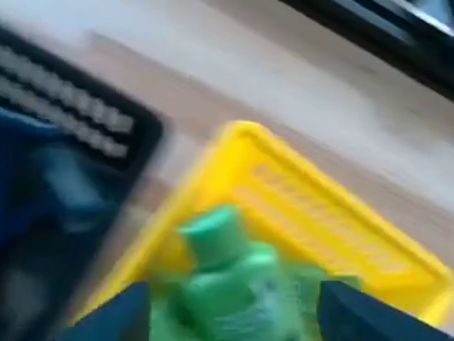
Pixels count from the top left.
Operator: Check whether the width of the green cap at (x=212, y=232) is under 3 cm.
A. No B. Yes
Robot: B.
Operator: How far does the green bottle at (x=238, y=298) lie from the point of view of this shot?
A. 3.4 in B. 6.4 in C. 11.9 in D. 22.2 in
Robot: B.
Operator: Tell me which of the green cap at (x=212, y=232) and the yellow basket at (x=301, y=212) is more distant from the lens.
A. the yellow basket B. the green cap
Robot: A.
